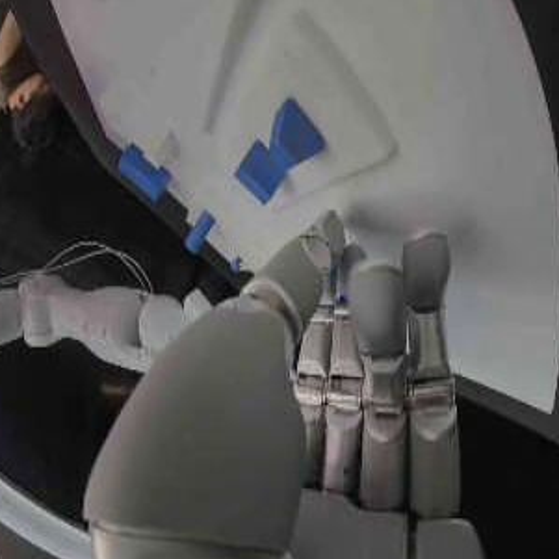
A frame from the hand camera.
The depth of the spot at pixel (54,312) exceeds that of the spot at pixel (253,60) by 27.0 centimetres.
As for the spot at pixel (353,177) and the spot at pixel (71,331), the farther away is the spot at pixel (71,331).
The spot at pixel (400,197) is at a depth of 9.9 centimetres.
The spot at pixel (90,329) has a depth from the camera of 35.9 centimetres.
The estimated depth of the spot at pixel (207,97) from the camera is 11.9 centimetres.
